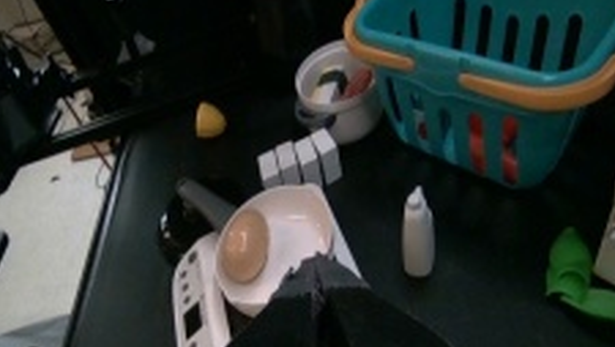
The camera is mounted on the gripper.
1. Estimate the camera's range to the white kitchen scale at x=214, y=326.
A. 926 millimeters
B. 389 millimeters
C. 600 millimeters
B. 389 millimeters
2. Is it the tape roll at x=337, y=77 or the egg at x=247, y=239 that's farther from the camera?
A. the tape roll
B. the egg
A. the tape roll
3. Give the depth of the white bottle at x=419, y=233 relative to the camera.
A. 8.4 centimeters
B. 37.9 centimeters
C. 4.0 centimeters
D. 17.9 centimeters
B. 37.9 centimeters
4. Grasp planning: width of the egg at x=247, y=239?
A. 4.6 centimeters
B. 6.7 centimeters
A. 4.6 centimeters
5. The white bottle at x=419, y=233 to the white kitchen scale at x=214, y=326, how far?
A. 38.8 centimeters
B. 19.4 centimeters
B. 19.4 centimeters
